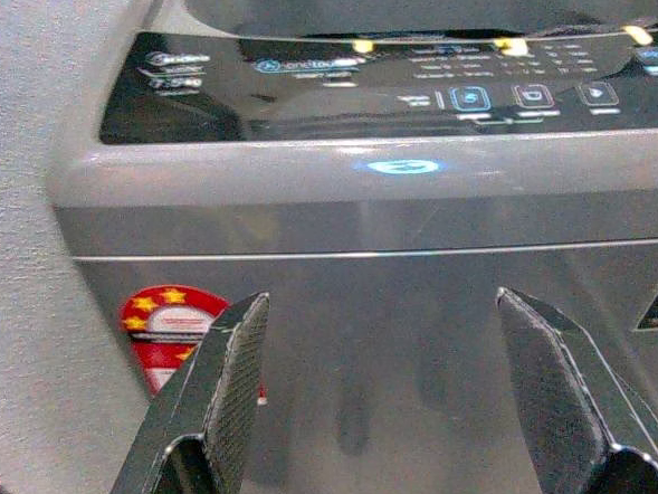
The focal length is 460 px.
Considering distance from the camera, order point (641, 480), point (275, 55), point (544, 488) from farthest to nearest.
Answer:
point (275, 55) > point (544, 488) > point (641, 480)

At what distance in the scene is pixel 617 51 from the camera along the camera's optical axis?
228 mm

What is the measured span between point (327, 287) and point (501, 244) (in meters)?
0.082

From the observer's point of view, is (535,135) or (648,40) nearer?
(535,135)

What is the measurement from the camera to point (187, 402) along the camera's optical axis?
0.073 m

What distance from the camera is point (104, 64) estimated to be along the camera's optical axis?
0.763ft

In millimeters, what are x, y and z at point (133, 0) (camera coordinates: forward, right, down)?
(286, -125, -157)

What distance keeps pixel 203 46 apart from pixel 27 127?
0.162 meters

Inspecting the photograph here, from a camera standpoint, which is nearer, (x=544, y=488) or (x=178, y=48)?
(x=544, y=488)

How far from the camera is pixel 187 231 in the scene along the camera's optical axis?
0.201m

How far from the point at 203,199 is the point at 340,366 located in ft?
0.392

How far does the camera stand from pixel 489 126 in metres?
0.196

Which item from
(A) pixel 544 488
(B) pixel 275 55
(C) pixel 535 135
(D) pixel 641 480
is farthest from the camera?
(B) pixel 275 55

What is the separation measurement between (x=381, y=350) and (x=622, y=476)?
180 millimetres

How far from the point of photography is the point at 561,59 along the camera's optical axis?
0.735ft

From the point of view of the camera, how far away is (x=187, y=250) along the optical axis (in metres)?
0.206

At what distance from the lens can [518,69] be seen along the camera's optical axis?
0.219 m

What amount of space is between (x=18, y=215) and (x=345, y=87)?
0.836 feet

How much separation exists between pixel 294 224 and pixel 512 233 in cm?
9.6

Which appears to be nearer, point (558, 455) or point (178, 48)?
point (558, 455)

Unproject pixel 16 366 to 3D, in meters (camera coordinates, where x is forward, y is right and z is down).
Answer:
(0.332, -0.232, 0.088)

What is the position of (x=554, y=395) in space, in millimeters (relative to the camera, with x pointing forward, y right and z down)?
(81, 40, 26)

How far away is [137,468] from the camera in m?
0.064
